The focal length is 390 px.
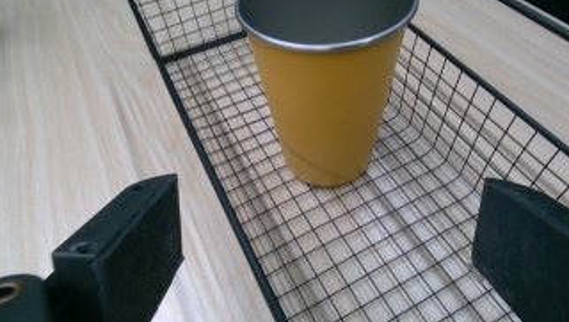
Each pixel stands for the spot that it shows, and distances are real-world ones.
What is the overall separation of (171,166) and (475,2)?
1.072 feet

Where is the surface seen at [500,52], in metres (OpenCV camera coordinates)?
(0.184, -0.092, 0.327)

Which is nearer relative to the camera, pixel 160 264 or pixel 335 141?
pixel 160 264

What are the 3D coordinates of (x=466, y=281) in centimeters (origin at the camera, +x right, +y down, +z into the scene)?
(10.0, 6.6, 20.8)

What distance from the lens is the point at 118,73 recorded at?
0.34m

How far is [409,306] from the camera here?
0.20m

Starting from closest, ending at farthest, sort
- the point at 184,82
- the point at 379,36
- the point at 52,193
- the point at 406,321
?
the point at 379,36, the point at 406,321, the point at 52,193, the point at 184,82

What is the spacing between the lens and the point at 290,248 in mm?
228

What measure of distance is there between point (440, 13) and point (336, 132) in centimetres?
23.8

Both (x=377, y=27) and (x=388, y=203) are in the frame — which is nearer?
(x=377, y=27)

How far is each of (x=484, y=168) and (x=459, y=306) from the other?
0.09 m

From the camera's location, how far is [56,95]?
1.076ft

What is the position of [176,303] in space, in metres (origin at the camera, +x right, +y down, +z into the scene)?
(-0.059, 0.079, 0.211)

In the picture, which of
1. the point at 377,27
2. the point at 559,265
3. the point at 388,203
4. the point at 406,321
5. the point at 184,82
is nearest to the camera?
the point at 559,265

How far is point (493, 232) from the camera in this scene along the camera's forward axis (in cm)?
8.5

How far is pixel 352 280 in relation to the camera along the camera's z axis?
0.700 feet

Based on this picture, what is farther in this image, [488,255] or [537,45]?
[537,45]

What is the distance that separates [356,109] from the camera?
19.3 cm

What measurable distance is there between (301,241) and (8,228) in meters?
0.19

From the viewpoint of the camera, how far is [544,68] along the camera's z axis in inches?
12.23

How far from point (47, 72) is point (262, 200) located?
9.68 inches

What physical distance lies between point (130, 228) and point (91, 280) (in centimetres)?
1.1

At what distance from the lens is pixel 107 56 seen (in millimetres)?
358
